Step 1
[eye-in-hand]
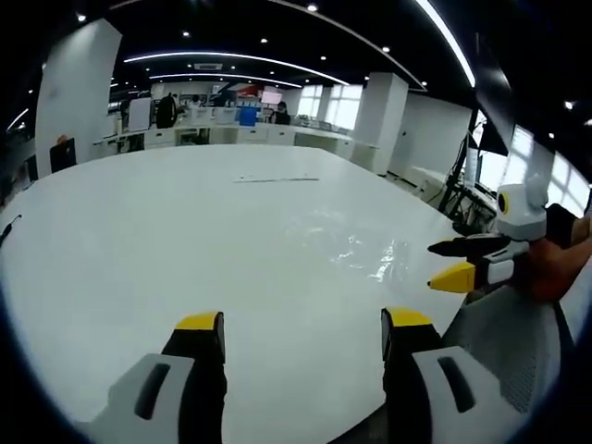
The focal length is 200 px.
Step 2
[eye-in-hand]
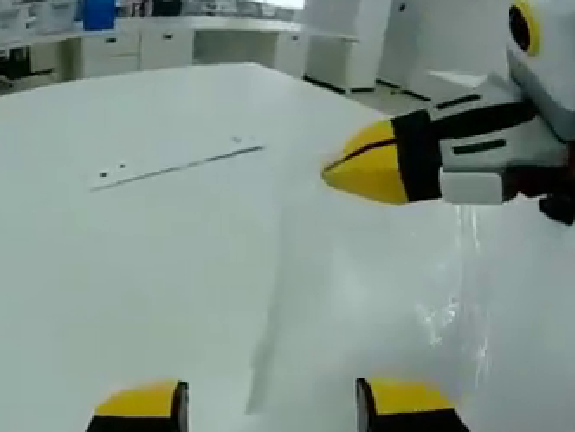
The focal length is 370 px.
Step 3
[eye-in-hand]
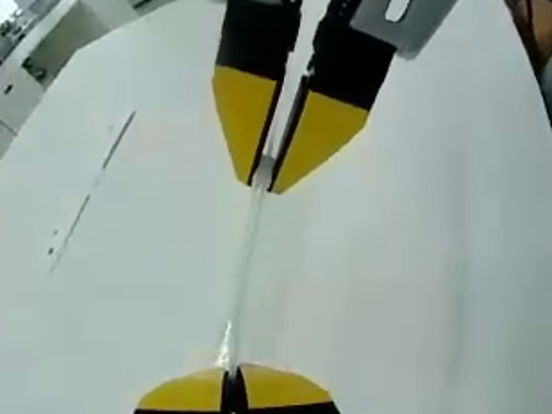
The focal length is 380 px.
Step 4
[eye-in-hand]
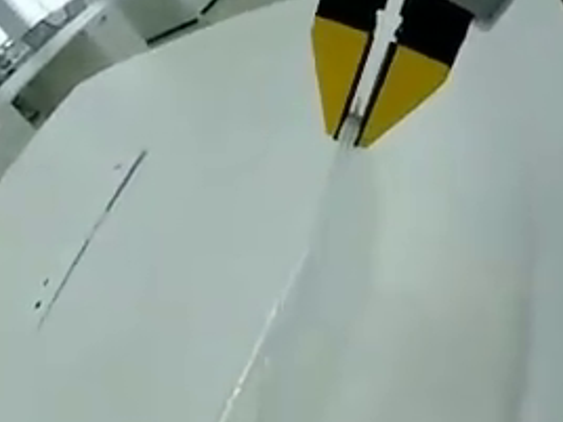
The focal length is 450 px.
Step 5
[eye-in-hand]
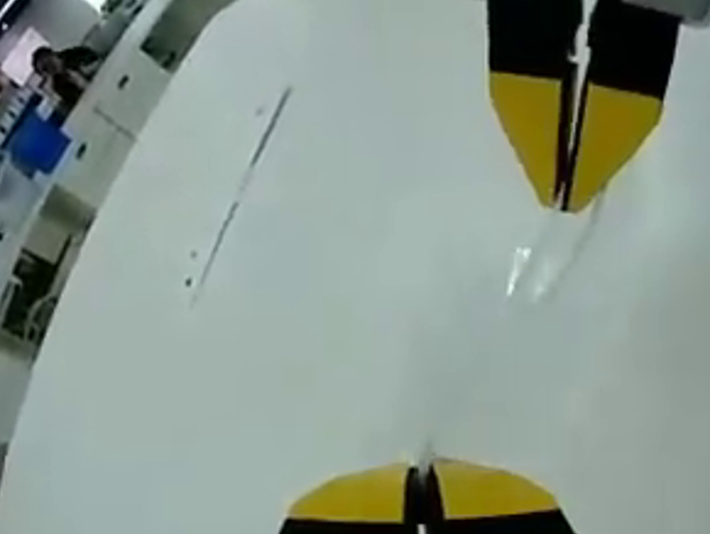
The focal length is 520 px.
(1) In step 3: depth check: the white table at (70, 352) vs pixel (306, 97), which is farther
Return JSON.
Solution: {"value": "white table at (70, 352)"}
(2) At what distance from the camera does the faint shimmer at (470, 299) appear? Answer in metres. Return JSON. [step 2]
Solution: {"value_m": 0.4}
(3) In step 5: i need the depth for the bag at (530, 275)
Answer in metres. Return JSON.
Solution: {"value_m": 0.3}
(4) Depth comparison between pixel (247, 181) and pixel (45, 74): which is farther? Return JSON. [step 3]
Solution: {"value": "pixel (45, 74)"}
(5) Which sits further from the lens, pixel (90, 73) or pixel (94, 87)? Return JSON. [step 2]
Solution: {"value": "pixel (90, 73)"}
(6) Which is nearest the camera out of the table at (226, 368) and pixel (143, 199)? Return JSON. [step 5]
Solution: {"value": "table at (226, 368)"}
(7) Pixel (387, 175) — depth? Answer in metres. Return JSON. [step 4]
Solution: {"value_m": 0.4}
